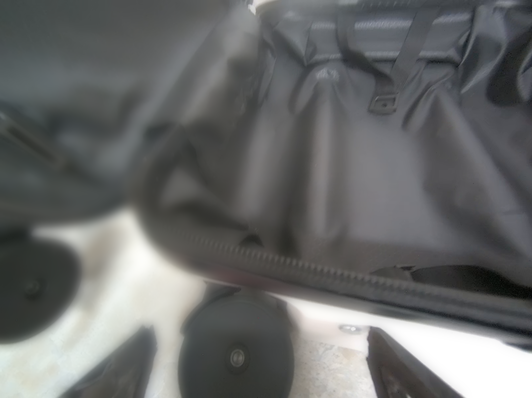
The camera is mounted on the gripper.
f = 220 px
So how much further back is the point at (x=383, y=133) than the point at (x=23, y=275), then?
14.9 centimetres

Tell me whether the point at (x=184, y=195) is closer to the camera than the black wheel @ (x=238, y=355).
Nope

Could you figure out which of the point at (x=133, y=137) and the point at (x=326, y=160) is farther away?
The point at (x=326, y=160)

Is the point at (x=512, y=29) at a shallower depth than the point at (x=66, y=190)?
Nope

